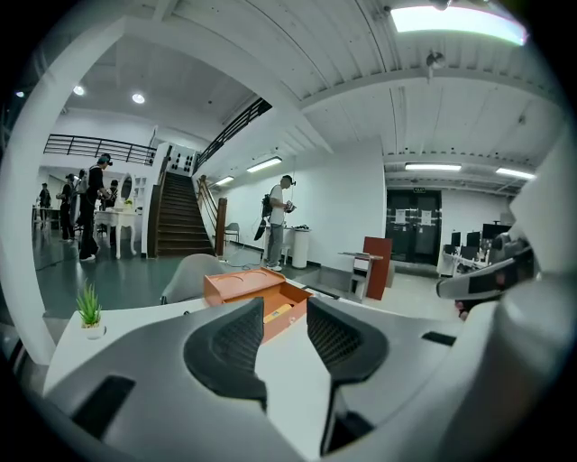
1. Camera-to-box at [237, 286] range? Use a full sentence.
In camera coordinates, the box at [237, 286] has a depth of 0.38 m.
2. The surface at [263, 154] or the surface at [289, 299], which one's closer? Use a full sentence.
Looking at the surface at [289, 299] and the surface at [263, 154], what sits nearer the lens is the surface at [289, 299].
3. What's the distance to the surface at [299, 148] from the camera position? Use a full sentence.
The surface at [299, 148] is at a depth of 2.91 m.
4. Checking: how far is the surface at [303, 133] from my camera right now? Use a full sentence.
The depth of the surface at [303, 133] is 2.38 m.
5. What's the depth of the surface at [383, 266] in this frame? Use a full sentence.
The distance from the camera to the surface at [383, 266] is 1.92 m.
6. From the camera, how far is the surface at [299, 263]? Use a full sentence.
From the lens, the surface at [299, 263] is about 2.55 m away.
7. Next, the distance between the box at [237, 286] and the surface at [299, 148]. Use a full sentence.
The vector from the box at [237, 286] to the surface at [299, 148] has a length of 3.33 m.
8. Roughly how far is the surface at [289, 299] from the surface at [281, 136] in the actual scene? Use a full sentence.
The vector from the surface at [289, 299] to the surface at [281, 136] has a length of 2.86 m.
